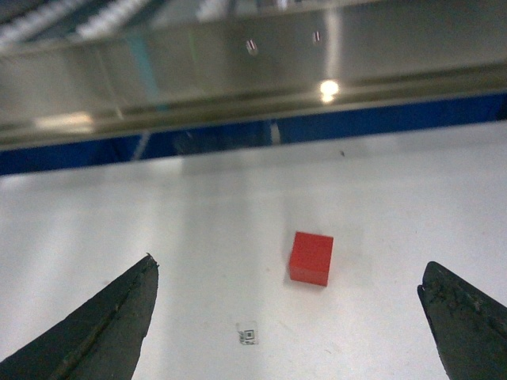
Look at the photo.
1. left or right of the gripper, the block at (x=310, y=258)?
right
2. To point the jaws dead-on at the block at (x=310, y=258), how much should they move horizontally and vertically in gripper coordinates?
3.2 cm to the right and 11.6 cm down
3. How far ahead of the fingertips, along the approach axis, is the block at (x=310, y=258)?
14.2 cm
